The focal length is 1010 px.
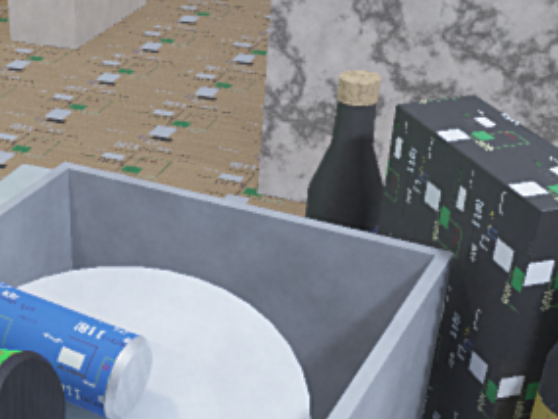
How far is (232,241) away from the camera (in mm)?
744

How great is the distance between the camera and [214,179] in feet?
8.66

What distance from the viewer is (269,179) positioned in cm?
254.3

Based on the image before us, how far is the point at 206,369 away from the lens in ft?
2.09

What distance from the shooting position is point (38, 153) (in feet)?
8.95

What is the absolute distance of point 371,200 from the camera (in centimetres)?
82.0

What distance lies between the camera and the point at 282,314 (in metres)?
0.75
